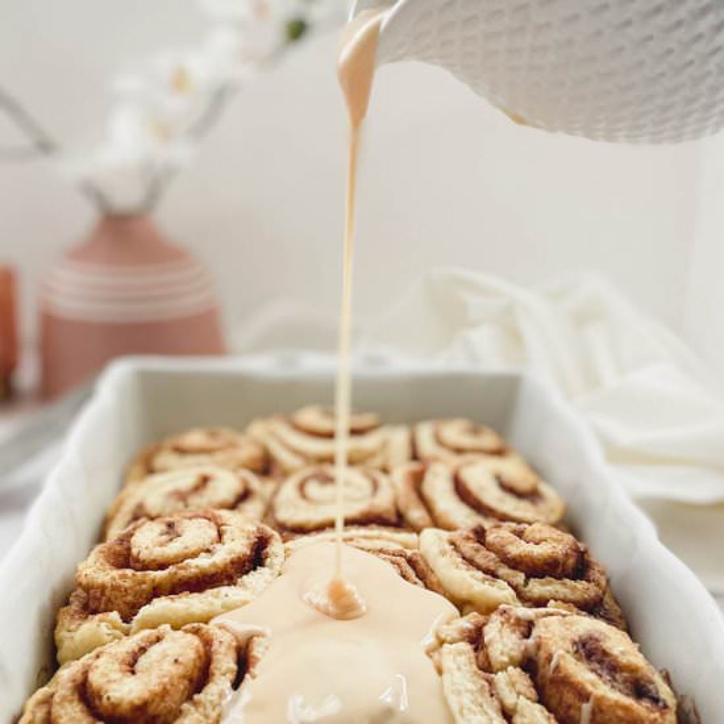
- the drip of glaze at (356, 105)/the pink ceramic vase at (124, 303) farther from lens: the pink ceramic vase
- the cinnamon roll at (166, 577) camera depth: 57.4 centimeters
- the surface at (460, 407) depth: 81.5 centimeters
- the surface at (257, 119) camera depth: 106.1 centimeters
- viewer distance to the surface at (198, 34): 103.8 centimeters
